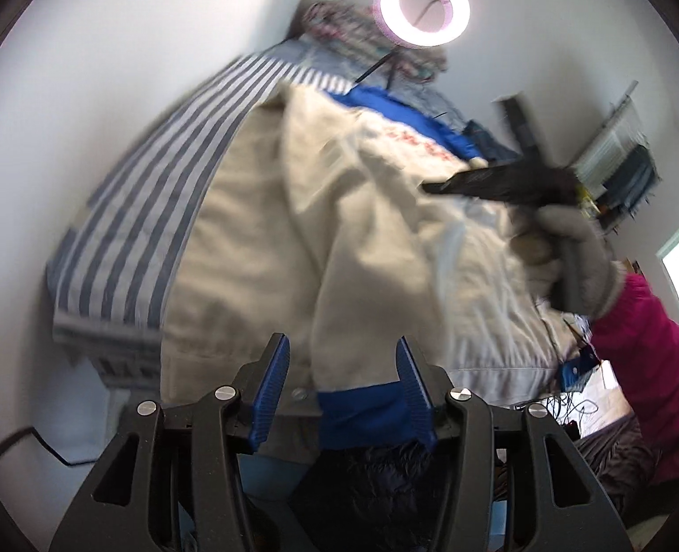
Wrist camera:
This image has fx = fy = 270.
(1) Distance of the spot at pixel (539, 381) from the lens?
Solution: roughly 0.302 m
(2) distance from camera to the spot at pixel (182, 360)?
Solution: roughly 0.170 m
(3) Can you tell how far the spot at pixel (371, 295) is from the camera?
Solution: roughly 0.216 m
